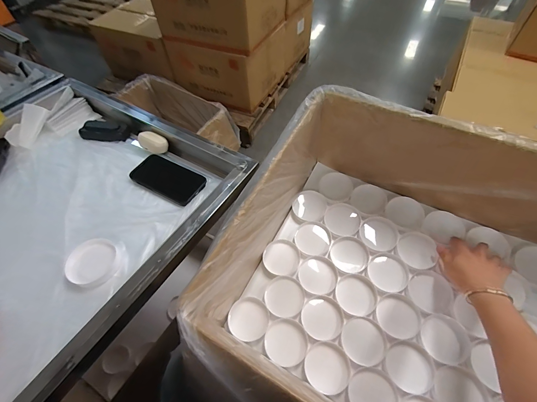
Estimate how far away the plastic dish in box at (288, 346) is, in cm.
49.6
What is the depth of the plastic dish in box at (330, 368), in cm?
47.8
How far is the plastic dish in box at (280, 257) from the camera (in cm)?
59.6
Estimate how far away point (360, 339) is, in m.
0.485
